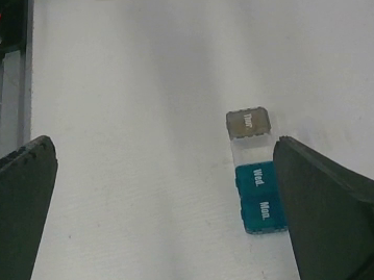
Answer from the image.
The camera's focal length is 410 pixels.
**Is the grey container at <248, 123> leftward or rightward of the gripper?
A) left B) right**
B)

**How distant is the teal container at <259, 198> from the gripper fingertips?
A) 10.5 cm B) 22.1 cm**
B)

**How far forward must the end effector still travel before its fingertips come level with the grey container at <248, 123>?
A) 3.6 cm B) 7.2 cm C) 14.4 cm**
C)

